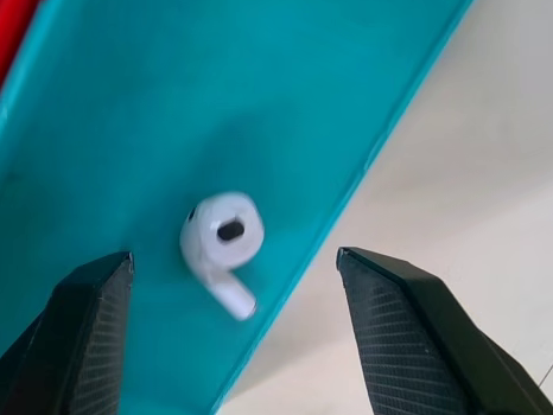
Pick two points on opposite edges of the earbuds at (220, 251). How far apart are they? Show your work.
True size ≈ 2.9 cm
Opposite edges: (215, 296), (227, 194)
Size in pixels = √((227 − 215)² + (296 − 194)²) = 103 px
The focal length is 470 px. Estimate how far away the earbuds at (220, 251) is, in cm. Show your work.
Depth = focal length × true size ÷ size in pixels = 470 × 2.9 ÷ 103 = 13.2 cm
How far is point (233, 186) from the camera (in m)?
0.135
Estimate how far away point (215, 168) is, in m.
0.133
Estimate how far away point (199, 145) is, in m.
0.129
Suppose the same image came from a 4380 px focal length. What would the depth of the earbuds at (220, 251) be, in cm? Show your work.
Depth = focal length × true size ÷ size in pixels = 4380 × 2.9 ÷ 103 = 123.3 cm
